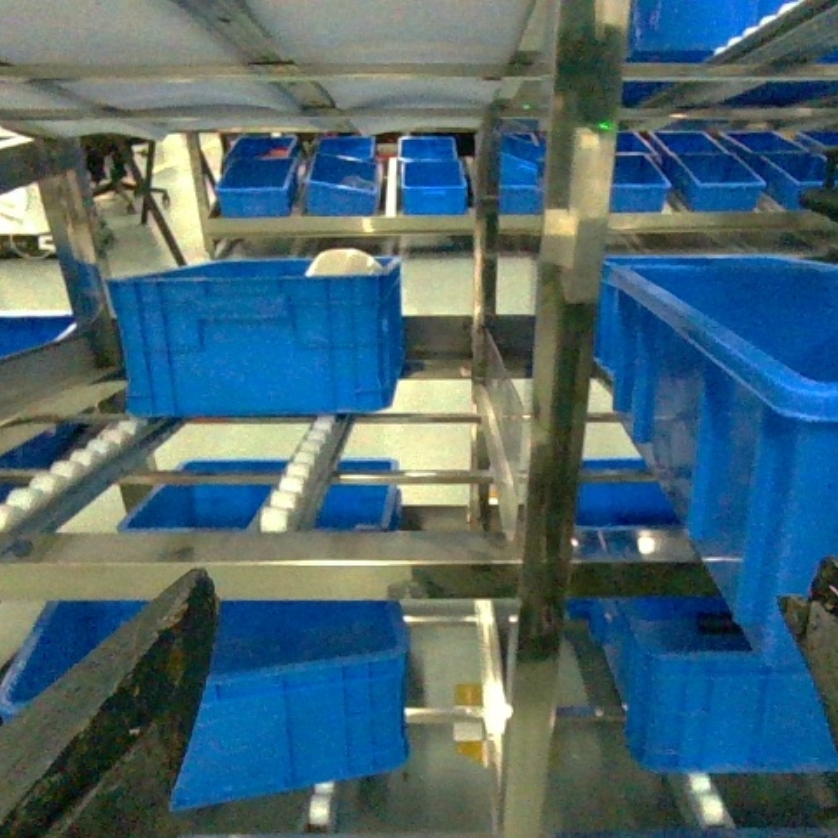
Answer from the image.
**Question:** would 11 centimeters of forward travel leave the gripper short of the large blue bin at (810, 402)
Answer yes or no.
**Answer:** yes

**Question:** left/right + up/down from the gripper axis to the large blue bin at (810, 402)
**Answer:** The gripper should go 16.1 centimeters to the right and 8.7 centimeters down.

